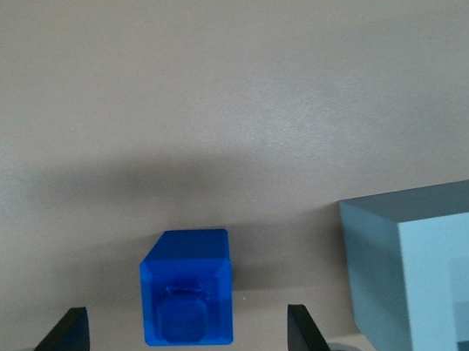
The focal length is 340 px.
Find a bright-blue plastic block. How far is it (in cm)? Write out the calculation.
Pixel: (186, 271)
Opposite edges: (141, 288), (231, 286)
Span in pixels = sqrt((231 - 141)^2 + (288 - 286)^2) = 90 px
True span ≈ 4.4 cm
Distance = focal length * true span / span in pixels = 340 * 4.4 / 90 = 16.6 cm
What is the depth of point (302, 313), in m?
0.13
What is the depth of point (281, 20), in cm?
22.2
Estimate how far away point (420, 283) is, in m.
0.15
